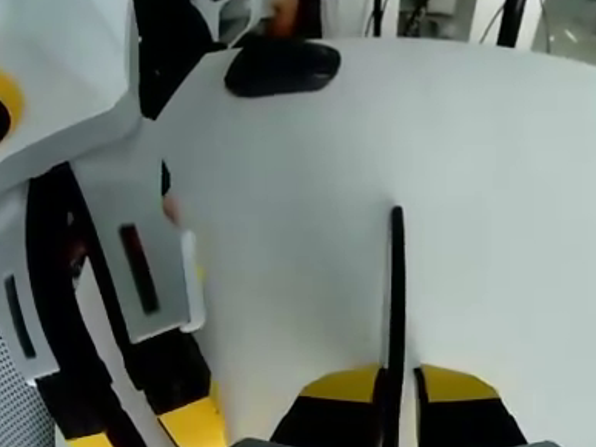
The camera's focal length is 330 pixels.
Prompt: At what distance from the camera does the spot at (532, 171) appear?
(A) 16.6 cm
(B) 151.9 cm
(C) 72.6 cm
(D) 34.7 cm
Response: A

Prompt: At what distance from the camera does the spot at (267, 26) appear?
(A) 211.1 cm
(B) 134.1 cm
(C) 85.1 cm
Response: B

Prompt: At what distance from the camera does the spot at (322, 59) appear?
(A) 2.3 cm
(B) 10.8 cm
(C) 23.7 cm
(D) 4.9 cm
Response: C

Prompt: At what distance from the camera does the spot at (207, 347) appear?
(A) 58.9 cm
(B) 28.8 cm
(C) 14.1 cm
(D) 6.9 cm
Response: C

